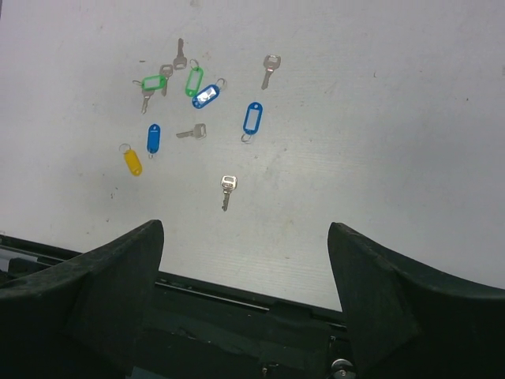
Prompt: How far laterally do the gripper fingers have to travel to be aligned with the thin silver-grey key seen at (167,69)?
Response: Left: 135 millimetres.

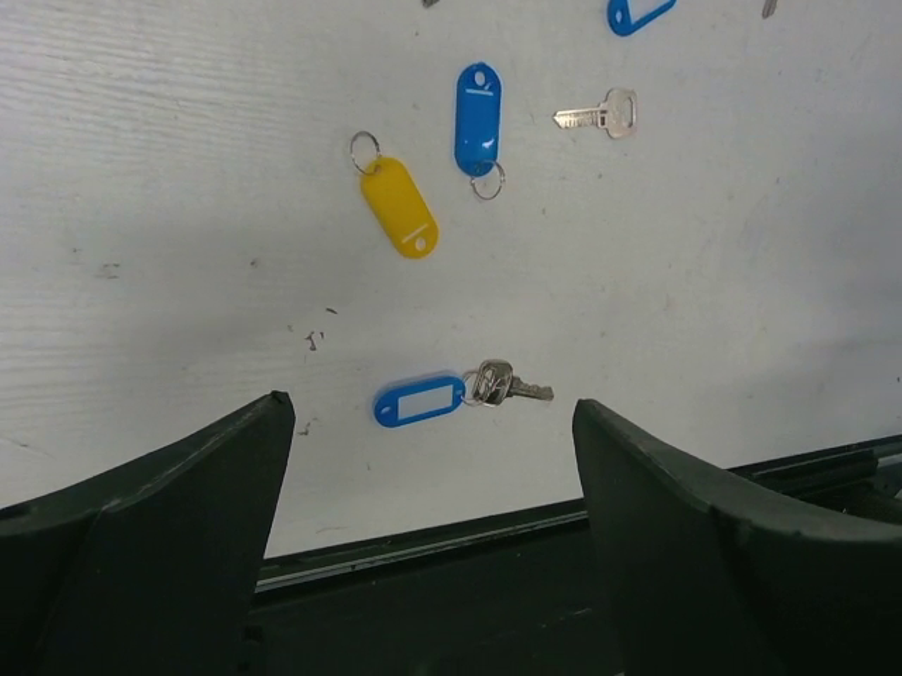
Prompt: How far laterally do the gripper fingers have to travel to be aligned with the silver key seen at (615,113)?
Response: Right: 89 millimetres.

